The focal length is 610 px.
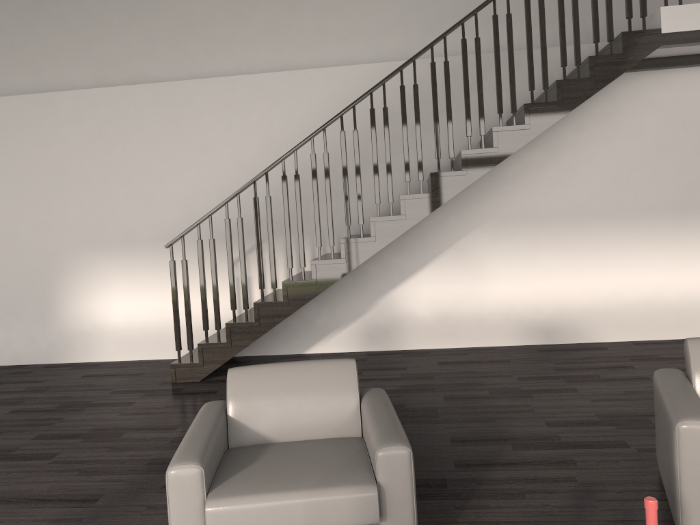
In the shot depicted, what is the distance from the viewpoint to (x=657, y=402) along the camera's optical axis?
2.93 m

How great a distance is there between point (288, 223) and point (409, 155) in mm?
1613

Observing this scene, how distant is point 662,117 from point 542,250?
5.73ft

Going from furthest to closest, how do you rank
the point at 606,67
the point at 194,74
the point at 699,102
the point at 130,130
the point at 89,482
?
the point at 194,74 > the point at 130,130 > the point at 699,102 > the point at 606,67 > the point at 89,482

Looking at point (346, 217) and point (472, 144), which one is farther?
point (472, 144)

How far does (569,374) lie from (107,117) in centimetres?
532

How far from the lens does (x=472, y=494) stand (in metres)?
3.03

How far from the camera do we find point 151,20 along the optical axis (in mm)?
7529

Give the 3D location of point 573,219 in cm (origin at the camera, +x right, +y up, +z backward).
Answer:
(226, 20, -612)

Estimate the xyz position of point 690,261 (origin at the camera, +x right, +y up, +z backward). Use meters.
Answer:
(3.38, -0.22, -6.03)

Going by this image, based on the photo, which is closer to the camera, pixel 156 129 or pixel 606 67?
pixel 606 67

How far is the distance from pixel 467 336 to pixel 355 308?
120 centimetres

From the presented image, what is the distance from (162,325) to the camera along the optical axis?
662 cm

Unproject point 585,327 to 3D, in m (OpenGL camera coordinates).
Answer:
(2.39, -0.89, -6.15)

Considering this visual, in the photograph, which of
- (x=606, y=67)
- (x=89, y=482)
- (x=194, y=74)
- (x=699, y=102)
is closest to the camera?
(x=89, y=482)

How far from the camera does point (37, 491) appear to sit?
3.39 m

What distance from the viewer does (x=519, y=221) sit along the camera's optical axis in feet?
20.3

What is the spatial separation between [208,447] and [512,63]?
4091 millimetres

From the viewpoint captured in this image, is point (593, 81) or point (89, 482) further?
point (593, 81)

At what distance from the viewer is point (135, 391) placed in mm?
5382

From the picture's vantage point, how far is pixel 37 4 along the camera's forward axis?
7.67 meters

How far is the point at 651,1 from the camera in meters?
6.91

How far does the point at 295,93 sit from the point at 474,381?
11.2 ft
